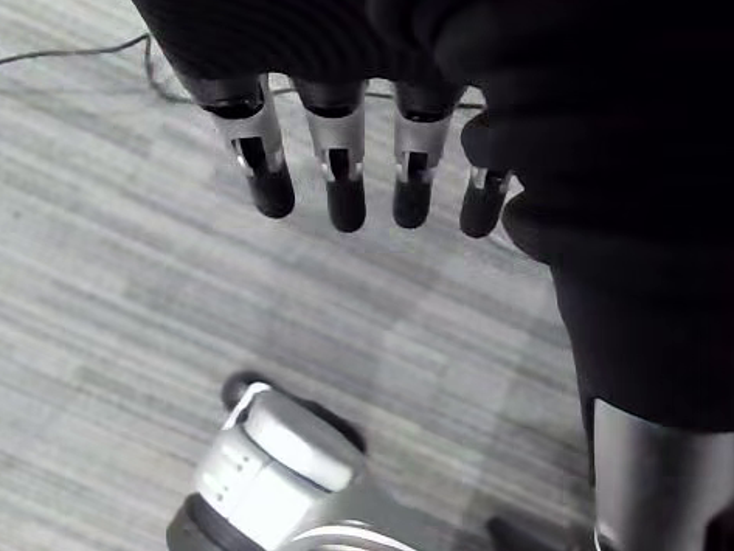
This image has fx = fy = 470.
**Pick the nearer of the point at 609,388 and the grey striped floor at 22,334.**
point at 609,388

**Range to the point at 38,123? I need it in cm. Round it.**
64

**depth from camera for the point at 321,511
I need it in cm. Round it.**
25

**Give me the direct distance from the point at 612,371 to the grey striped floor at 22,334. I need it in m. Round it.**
0.68

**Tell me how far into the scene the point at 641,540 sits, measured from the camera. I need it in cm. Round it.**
10

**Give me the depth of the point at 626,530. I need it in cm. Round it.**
10

